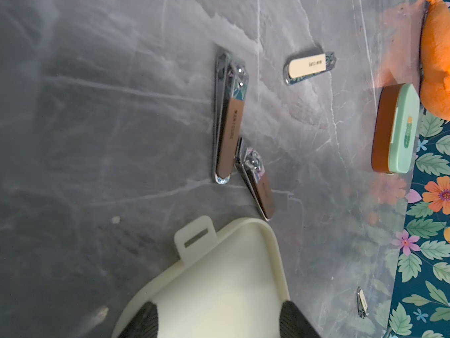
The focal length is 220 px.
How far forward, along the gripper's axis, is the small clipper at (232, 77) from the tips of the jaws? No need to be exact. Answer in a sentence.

Along the tool axis, the small clipper at (232, 77) sits beyond the tool tip by 6 cm.

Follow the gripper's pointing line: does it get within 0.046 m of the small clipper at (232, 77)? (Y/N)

N.

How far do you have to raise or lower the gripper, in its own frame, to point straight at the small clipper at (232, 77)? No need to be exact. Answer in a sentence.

For the arm to point straight at the small clipper at (232, 77), its up/down shift in the gripper's frame is 8 cm up.

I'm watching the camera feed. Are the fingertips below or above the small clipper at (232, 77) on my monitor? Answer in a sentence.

The fingertips appear below the small clipper at (232, 77) in the picture.

